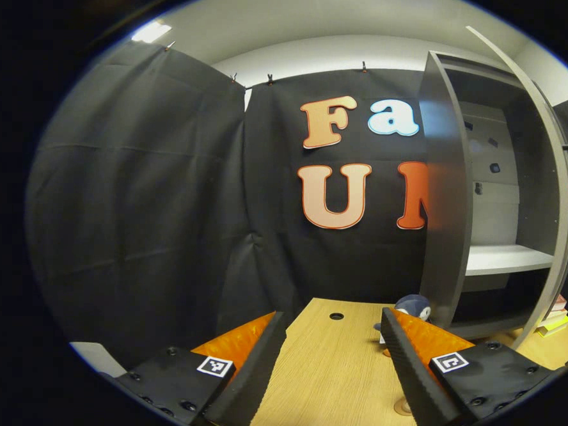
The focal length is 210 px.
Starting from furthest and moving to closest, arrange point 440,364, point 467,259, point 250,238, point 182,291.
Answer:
1. point 250,238
2. point 182,291
3. point 467,259
4. point 440,364

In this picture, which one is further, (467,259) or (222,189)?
(222,189)

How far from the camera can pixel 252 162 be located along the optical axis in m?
1.02

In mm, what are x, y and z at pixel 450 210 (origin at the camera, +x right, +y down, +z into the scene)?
(395, -14, 381)

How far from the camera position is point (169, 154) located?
73.8cm

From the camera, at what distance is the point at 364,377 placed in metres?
0.36

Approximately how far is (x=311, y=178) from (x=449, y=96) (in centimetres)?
67.1

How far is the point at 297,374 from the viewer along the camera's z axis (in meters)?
0.42

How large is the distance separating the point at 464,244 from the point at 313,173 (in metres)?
0.69

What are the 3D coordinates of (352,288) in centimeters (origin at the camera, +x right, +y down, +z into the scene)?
(29.1, 37.9, 82.4)

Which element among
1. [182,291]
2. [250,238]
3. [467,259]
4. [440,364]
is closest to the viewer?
[440,364]

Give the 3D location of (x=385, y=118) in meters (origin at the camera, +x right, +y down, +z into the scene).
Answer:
(0.411, -0.485, 0.739)

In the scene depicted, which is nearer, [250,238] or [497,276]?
[497,276]

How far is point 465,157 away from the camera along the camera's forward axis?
275 millimetres

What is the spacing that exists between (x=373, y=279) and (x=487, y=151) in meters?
0.73

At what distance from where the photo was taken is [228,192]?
1010 mm

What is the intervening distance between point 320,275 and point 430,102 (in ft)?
2.93

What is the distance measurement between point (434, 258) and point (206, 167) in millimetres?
1003

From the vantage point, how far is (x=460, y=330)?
247 millimetres

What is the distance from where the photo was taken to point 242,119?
1.07 metres

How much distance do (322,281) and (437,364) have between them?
0.89 m

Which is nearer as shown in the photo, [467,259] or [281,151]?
[467,259]

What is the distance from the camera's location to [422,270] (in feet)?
2.24
